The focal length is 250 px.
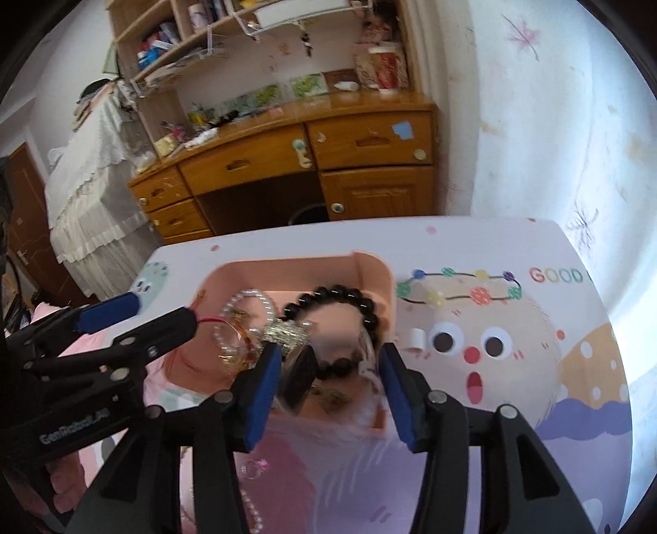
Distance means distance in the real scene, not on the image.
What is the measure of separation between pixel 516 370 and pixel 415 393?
0.14 meters

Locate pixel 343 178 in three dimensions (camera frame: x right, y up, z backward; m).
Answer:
(0.041, 0.303, -0.685)

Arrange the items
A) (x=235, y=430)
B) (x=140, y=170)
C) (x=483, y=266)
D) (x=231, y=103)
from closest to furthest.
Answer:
(x=235, y=430) → (x=483, y=266) → (x=140, y=170) → (x=231, y=103)

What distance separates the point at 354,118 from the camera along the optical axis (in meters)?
0.54

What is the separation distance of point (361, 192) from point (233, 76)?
92.1cm

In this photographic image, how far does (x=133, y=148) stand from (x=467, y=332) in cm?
139.1

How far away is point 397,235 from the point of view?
10.76 inches

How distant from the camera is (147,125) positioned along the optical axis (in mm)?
778

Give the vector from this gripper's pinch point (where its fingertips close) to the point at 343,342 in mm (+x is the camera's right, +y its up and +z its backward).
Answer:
(10, -12, -71)

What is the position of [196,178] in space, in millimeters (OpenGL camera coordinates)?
(-465, 365, -739)

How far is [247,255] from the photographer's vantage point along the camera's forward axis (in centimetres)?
30.9

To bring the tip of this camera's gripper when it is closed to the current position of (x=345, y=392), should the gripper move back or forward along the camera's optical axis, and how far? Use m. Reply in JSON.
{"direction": "forward", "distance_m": 0.042}

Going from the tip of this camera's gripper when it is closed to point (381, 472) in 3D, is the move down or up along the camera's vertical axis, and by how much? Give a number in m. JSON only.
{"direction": "down", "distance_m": 0.090}

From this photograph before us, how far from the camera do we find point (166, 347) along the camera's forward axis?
0.10m

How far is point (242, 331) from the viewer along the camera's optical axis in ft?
0.74

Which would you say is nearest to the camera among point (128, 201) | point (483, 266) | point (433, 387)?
point (433, 387)

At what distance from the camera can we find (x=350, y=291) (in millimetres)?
216

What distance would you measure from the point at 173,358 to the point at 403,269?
227mm

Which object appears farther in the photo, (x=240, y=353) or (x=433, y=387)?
(x=240, y=353)

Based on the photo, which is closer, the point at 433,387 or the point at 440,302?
the point at 433,387

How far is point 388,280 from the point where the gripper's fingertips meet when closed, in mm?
75

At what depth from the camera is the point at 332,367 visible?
6.99 inches

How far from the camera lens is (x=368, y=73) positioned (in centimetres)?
69.5

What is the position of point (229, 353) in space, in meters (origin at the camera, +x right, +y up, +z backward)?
(-0.092, -0.064, -0.211)

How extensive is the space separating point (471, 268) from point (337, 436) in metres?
0.20

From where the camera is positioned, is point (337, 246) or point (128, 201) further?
point (128, 201)

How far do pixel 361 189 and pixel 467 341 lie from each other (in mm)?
621
